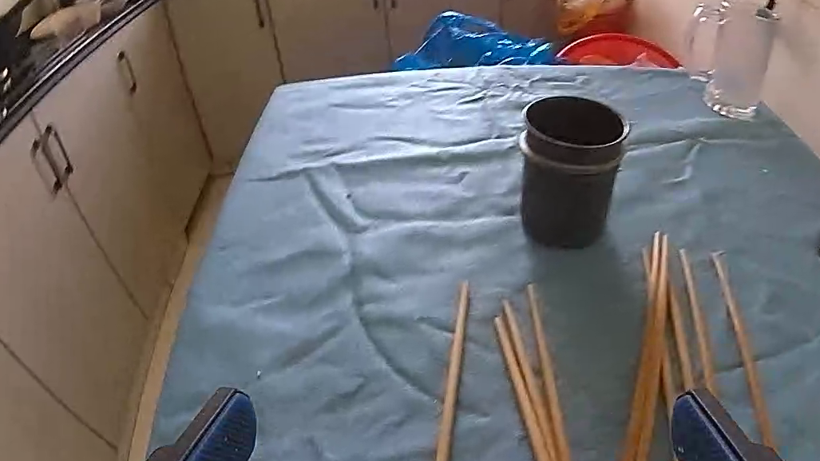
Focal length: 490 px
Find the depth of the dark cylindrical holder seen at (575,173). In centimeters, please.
Around 34.8 centimeters

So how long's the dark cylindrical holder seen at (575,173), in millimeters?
Around 127 millimeters

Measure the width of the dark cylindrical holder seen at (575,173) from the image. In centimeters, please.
Around 7.3 centimeters

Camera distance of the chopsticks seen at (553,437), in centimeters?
Around 28.3 centimeters

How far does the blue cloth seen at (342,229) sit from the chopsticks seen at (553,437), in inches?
Around 9.9 inches

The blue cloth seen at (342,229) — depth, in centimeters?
Around 42.1 centimeters

